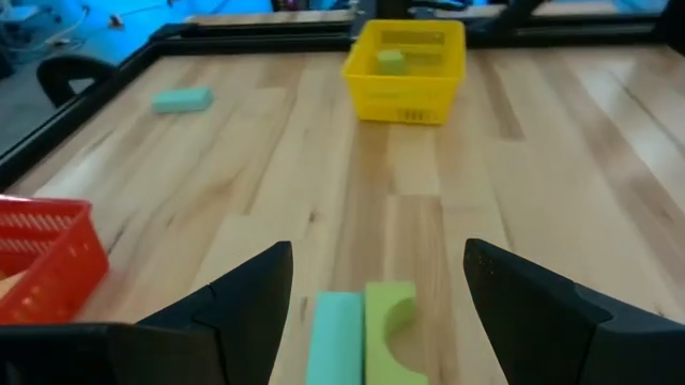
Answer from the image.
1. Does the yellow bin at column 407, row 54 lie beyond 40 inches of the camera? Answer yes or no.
No.
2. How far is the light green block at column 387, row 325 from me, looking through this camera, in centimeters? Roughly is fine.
18 centimeters.
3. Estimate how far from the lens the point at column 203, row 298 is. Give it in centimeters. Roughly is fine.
7 centimeters.
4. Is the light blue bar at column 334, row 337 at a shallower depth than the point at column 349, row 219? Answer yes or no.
Yes.
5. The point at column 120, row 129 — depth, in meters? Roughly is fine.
0.39 meters.
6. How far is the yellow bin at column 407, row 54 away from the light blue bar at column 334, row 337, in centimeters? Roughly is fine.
37 centimeters.
